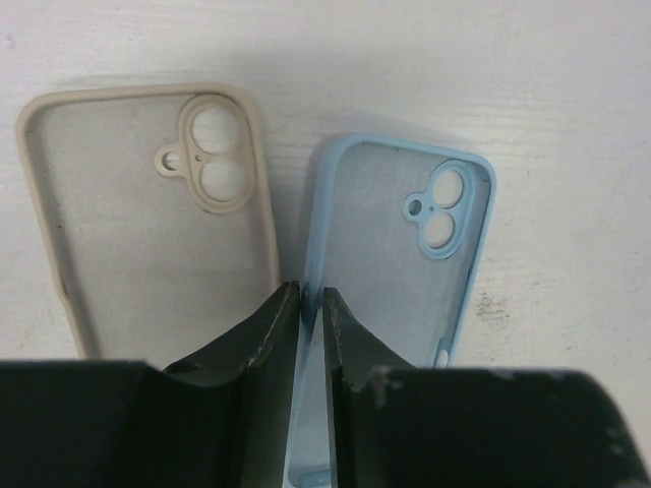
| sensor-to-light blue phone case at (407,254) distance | 16.8 cm |
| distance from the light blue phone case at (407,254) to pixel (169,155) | 10.1 cm |
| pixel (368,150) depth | 15.4 cm |
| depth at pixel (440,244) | 17.1 cm |
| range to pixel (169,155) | 14.5 cm |
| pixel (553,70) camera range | 16.6 cm |
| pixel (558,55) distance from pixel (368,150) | 9.2 cm |
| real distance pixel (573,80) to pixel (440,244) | 9.0 cm |
